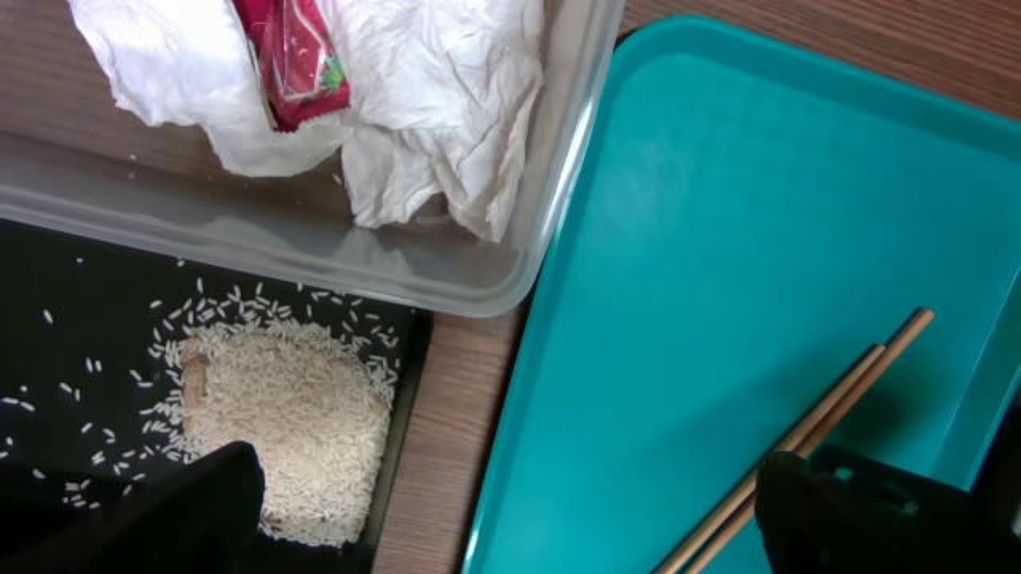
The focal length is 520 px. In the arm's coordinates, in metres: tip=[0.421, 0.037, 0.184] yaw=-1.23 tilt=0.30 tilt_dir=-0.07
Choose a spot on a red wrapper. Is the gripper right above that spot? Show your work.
Red wrapper: pixel (307, 90)
Where the gripper would land: (467, 289)
Error right in the image ~ -0.069 m
Error up in the image ~ 0.093 m
Image right, in the arm's axes = (cos(yaw), sin(yaw)) = (cos(-1.23), sin(-1.23)) = (0.334, -0.942)
Image up, in the arm's axes = (-sin(yaw), cos(yaw)) = (0.942, 0.334)
Move = error right * image right + error up * image up = -0.069 * (0.334, -0.942) + 0.093 * (0.942, 0.334) = (0.065, 0.096) m
Goal = tip + move = (0.421, 0.037) + (0.065, 0.096) = (0.486, 0.133) m
Distance to move = sqrt(0.065**2 + 0.096**2) = 0.116 m
Lined up (within 0.02 m)? 0.116 >= 0.02, so no
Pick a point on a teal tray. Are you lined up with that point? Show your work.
Teal tray: pixel (795, 204)
Where the gripper would land: (467, 289)
Error right in the image ~ 0.182 m
Error up in the image ~ 0.046 m
Image right, in the arm's axes = (cos(yaw), sin(yaw)) = (cos(-1.23), sin(-1.23)) = (0.334, -0.942)
Image up, in the arm's axes = (-sin(yaw), cos(yaw)) = (0.942, 0.334)
Move = error right * image right + error up * image up = 0.182 * (0.334, -0.942) + 0.046 * (0.942, 0.334) = (0.104, -0.156) m
Goal = tip + move = (0.421, 0.037) + (0.104, -0.156) = (0.525, -0.119) m
Distance to move = sqrt(0.104**2 + (-0.156)**2) = 0.187 m
Lined up (within 0.02 m)? 0.187 >= 0.02, so no
